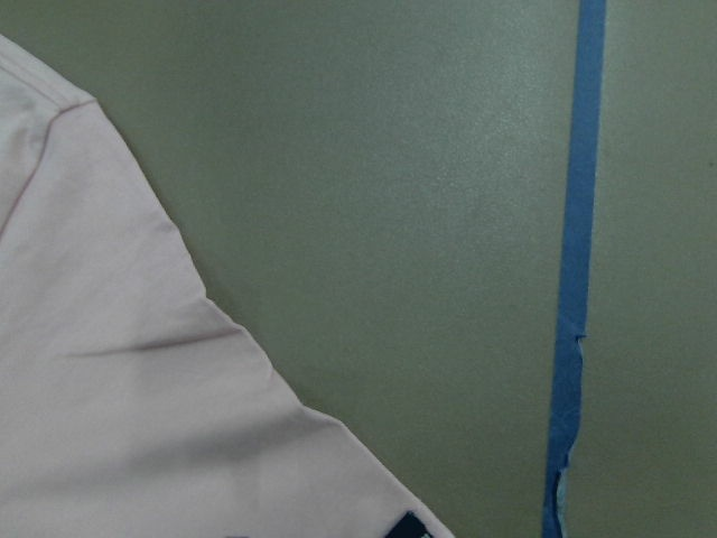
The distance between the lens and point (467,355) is 17.9 cm.
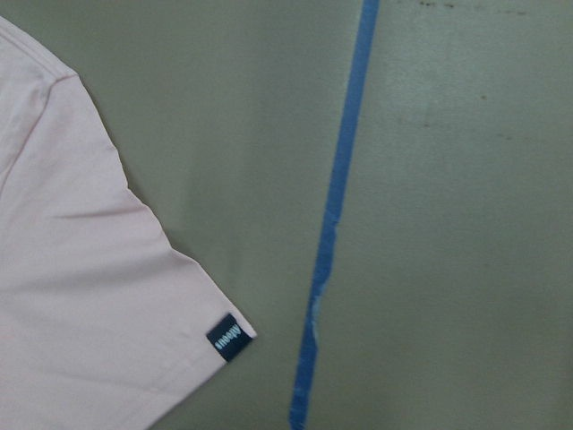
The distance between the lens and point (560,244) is 22.9 cm.
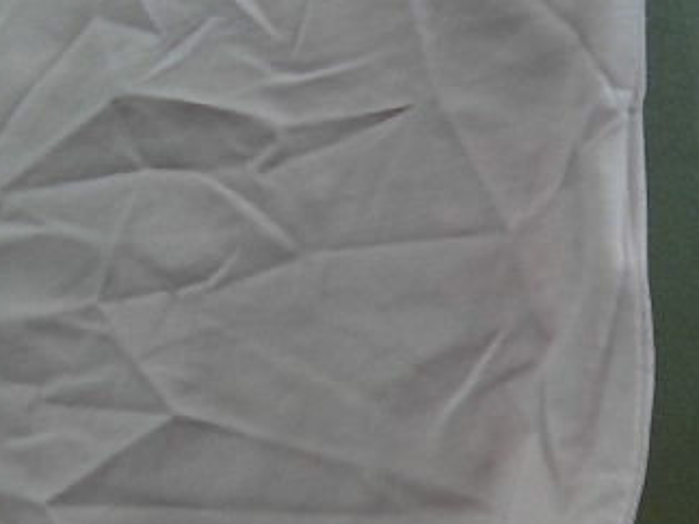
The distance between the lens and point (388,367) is 19.7 cm.
